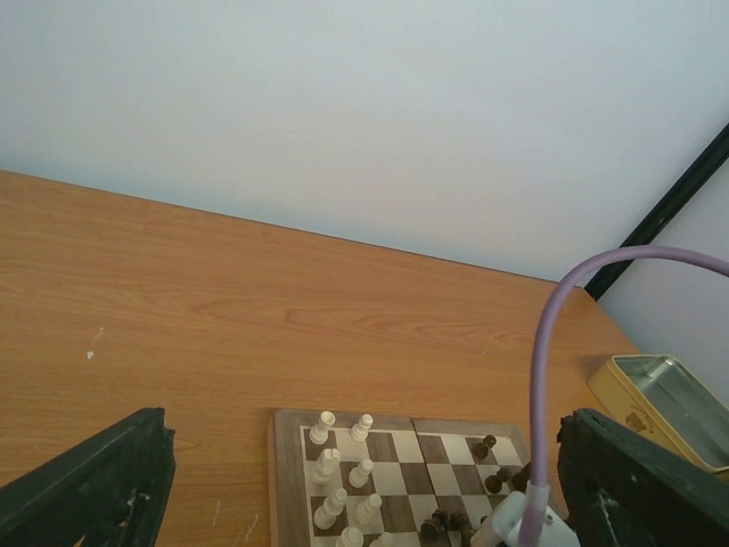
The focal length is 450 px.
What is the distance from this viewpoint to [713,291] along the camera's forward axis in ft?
2.60

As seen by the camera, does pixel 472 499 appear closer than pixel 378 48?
Yes

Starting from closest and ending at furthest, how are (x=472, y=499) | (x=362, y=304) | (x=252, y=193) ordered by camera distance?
(x=472, y=499) → (x=362, y=304) → (x=252, y=193)

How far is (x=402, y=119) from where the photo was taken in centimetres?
66.4

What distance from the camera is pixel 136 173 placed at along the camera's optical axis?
0.63 metres

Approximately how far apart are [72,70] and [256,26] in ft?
0.75

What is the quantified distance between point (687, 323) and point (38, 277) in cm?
101.4

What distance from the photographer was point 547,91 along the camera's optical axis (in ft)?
2.24

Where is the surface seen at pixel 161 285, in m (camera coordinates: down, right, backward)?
(0.012, -0.228, -0.508)

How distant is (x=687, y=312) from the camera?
825 mm

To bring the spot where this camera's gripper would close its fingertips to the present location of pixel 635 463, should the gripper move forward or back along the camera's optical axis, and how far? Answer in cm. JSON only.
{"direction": "back", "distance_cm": 2.7}

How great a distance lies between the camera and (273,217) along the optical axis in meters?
0.73

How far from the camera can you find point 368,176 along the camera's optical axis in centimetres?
71.4

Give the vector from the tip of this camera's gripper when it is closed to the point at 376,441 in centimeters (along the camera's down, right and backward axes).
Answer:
(12.3, 1.3, -32.6)

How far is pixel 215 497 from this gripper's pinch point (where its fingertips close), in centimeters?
31.7

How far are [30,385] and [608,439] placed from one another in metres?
0.43

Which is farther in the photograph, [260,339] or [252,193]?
[252,193]

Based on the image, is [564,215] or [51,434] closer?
[51,434]

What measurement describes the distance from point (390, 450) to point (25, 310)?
369 millimetres

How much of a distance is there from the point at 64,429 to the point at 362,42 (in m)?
0.54

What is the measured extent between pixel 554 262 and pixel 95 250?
0.83 metres

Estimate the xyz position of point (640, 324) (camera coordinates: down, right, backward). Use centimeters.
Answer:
(10.1, 57.3, -90.4)

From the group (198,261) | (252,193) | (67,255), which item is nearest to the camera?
(67,255)

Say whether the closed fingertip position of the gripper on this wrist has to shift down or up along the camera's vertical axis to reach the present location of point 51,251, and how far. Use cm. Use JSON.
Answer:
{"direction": "up", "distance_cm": 6.1}

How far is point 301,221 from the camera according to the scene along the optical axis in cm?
74.2

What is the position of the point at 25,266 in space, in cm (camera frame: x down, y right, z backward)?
(-0.9, -34.7, -45.6)

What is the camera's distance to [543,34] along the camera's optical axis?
62.5cm
